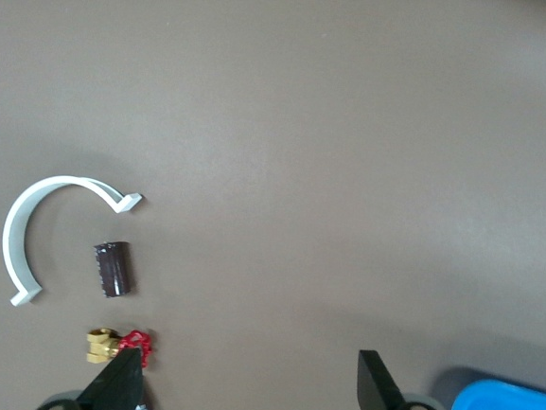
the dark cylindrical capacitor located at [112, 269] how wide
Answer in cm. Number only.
3.6
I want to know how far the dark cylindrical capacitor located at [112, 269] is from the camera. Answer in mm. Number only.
416
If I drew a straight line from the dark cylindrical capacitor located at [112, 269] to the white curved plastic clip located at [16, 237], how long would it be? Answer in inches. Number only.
5.1
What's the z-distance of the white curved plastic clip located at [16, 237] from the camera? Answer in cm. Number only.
43.5
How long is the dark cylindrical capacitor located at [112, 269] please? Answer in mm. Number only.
62
